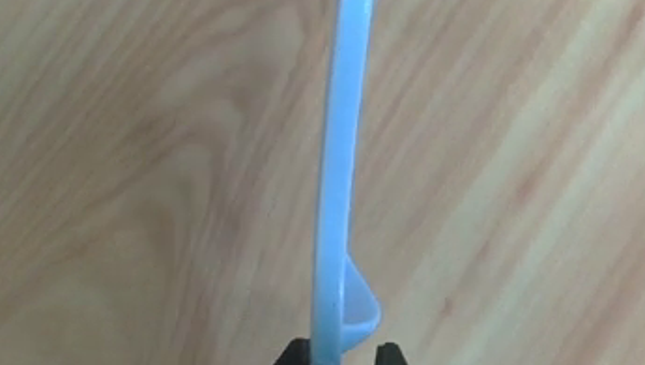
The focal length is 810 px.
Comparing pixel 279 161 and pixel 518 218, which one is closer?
pixel 279 161

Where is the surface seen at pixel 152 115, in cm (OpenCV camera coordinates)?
(-3.2, -1.3, 15.9)

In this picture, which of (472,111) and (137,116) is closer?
(137,116)

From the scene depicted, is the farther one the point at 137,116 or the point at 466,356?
the point at 466,356

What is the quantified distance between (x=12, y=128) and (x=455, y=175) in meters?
0.102

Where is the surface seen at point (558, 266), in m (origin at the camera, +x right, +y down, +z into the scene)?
(0.068, 0.024, 0.225)

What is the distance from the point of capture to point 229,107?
16.6cm

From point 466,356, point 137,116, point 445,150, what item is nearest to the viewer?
point 137,116

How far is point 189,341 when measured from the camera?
0.175 meters

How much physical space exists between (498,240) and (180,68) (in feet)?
0.320

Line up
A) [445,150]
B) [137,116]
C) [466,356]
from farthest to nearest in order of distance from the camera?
[466,356] → [445,150] → [137,116]

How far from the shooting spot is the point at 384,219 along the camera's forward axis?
0.192 m

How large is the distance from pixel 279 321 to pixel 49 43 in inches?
3.04

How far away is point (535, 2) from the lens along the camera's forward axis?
19.7 cm

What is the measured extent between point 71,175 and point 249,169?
0.036 metres

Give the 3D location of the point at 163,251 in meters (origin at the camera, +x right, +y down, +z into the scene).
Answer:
(-0.032, 0.014, 0.167)

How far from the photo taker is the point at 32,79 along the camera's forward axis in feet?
0.484

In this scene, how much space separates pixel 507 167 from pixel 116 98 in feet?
0.330

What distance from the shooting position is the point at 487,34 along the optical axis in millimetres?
192

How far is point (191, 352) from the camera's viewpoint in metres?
0.176

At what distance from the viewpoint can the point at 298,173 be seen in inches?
7.00

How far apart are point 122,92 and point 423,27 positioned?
0.225ft

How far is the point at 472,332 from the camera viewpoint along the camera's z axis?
0.216 metres
